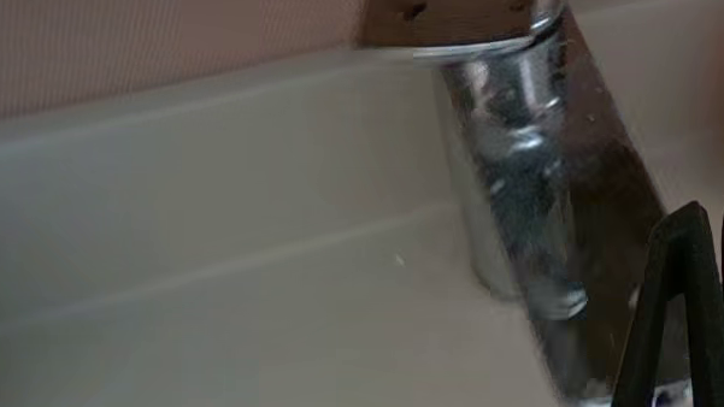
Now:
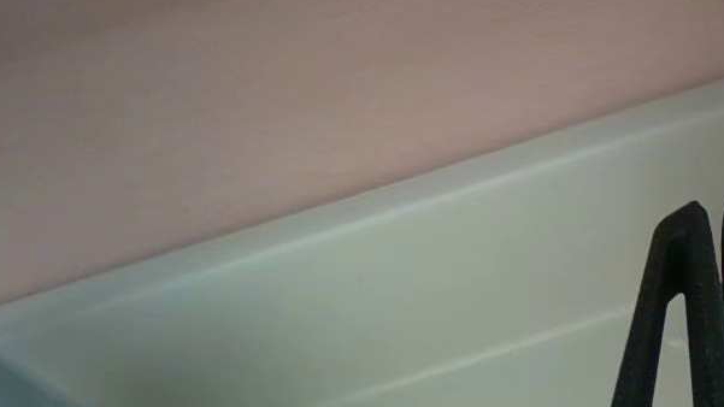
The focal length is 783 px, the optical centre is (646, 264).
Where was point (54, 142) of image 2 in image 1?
out of view
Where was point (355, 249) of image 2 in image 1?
[67, 157]
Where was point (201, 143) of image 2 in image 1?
out of view
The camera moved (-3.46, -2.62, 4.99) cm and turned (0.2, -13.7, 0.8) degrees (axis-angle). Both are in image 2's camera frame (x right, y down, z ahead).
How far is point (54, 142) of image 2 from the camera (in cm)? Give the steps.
In image 1: out of view, so can't triangulate
Estimated depth ≈ 18.9 cm
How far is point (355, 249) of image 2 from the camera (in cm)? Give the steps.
In image 1: (67, 157)
Lens distortion: too large to triangulate
Estimated depth ≈ 22.8 cm
